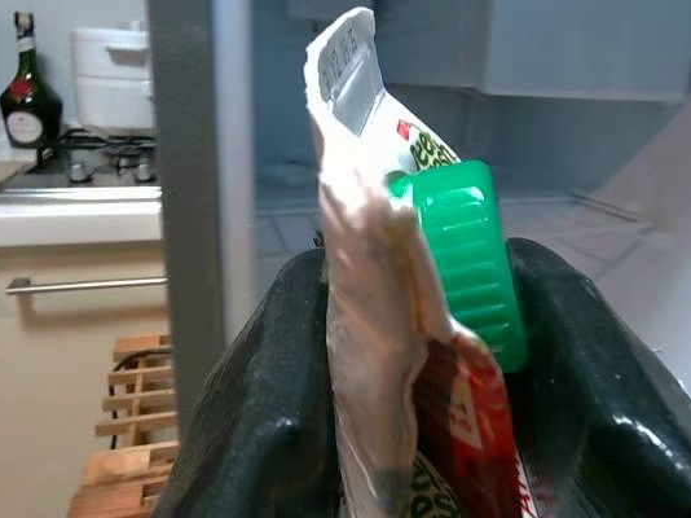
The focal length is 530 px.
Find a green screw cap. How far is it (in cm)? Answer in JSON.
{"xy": [452, 197], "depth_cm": 6.8}
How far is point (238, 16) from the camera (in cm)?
18.5
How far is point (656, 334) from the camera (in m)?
0.438
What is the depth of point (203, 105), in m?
0.188
